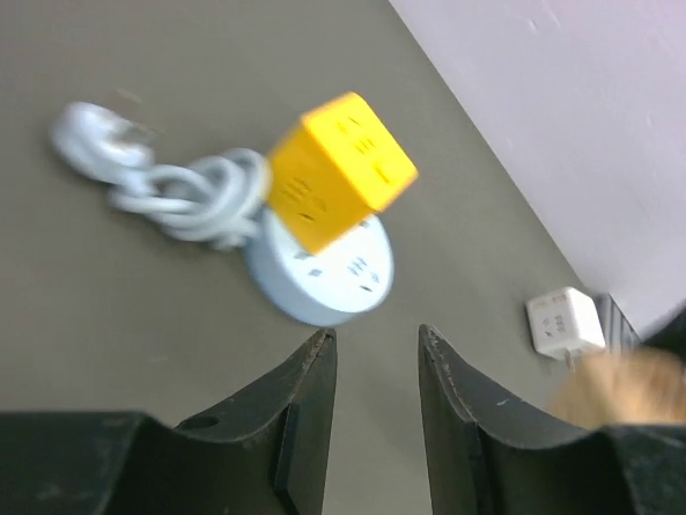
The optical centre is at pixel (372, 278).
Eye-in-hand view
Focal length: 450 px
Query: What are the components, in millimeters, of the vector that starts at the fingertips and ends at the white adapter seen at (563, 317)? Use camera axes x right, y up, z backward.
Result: [198, -22, -320]
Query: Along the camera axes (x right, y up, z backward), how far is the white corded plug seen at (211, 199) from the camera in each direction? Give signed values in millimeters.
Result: [-85, 42, -238]
